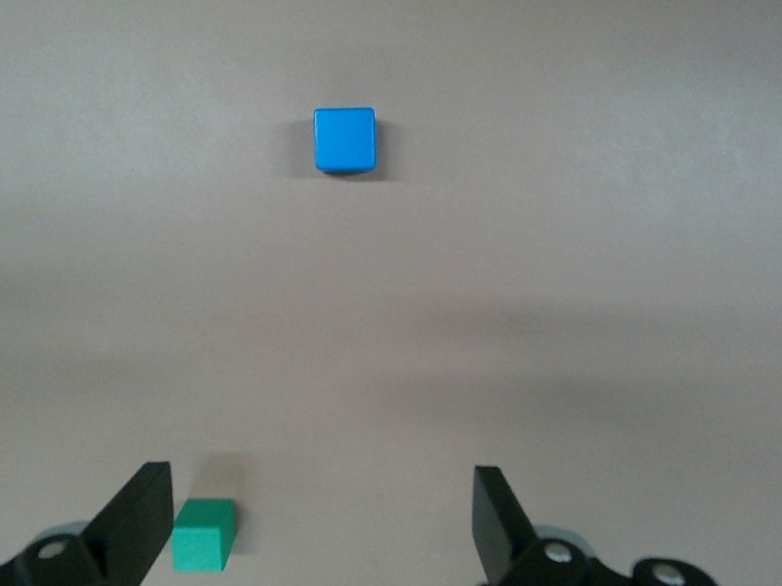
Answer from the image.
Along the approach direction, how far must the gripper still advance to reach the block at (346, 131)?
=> About 28 centimeters along the axis.
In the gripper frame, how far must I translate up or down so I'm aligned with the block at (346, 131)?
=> Move the gripper 16 centimeters up.
